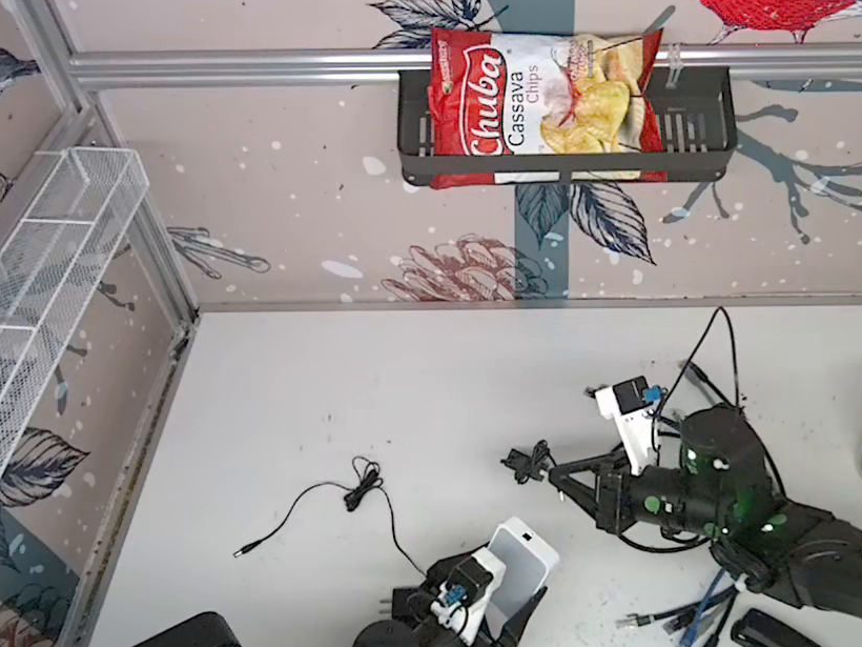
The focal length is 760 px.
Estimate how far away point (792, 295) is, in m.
1.29
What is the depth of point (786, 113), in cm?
105.6
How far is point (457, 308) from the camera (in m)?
1.30
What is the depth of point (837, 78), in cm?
102.0
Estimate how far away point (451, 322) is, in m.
1.27
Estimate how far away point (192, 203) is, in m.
1.14
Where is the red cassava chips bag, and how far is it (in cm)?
(492, 92), 90.6 cm
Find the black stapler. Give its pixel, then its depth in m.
(759, 631), 0.856 m
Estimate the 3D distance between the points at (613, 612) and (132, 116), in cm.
90.5
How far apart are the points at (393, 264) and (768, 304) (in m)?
0.63
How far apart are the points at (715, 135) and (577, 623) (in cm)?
62.6
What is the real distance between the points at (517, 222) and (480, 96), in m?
0.30
